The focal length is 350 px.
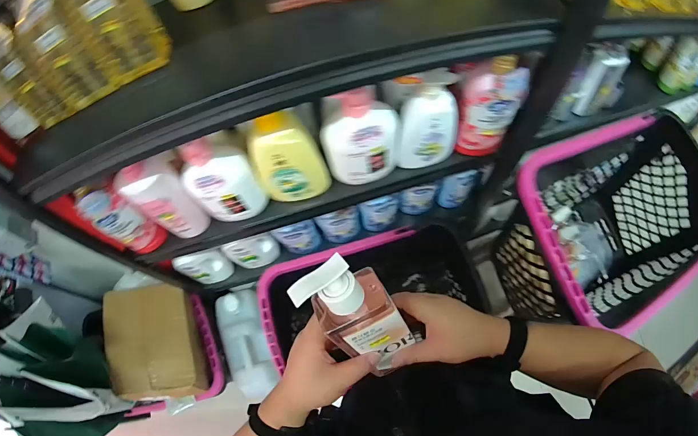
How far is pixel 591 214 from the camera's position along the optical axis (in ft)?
2.950

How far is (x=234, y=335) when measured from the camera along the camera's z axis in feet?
3.067

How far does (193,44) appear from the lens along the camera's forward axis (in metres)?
0.452

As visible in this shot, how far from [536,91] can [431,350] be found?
49.9cm

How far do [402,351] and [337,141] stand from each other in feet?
1.088

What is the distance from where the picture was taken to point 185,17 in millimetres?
438

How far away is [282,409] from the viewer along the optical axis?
0.344 m

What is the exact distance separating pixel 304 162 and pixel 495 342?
0.395m

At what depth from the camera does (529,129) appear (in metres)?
0.623

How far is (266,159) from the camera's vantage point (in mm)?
527

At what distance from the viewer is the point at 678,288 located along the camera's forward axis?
1.338 ft

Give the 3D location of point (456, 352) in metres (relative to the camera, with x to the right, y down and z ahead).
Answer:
(0.113, 0.151, 0.355)

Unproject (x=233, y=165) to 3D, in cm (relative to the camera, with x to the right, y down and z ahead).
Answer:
(-17.8, -7.7, 51.7)

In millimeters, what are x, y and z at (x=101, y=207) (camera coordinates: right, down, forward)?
(-415, -4, 480)

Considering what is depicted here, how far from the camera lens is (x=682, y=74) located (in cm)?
58.3

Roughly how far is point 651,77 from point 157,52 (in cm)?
125.5

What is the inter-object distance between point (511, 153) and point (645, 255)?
0.569 m
